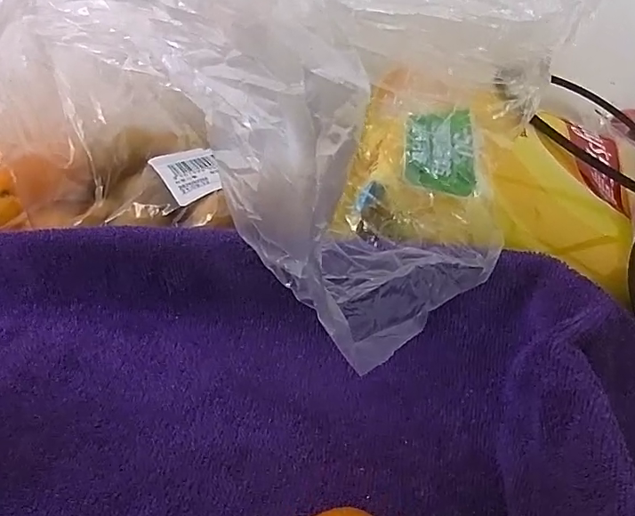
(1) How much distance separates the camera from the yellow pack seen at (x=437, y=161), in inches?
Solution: Approximately 7.2in
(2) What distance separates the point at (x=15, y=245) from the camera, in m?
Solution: Approximately 0.182m
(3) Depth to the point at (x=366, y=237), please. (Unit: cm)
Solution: Approximately 16.3cm
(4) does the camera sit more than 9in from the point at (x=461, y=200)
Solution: No
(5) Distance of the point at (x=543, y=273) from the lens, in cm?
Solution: Approximately 15.3cm
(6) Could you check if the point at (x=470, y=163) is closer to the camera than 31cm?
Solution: Yes
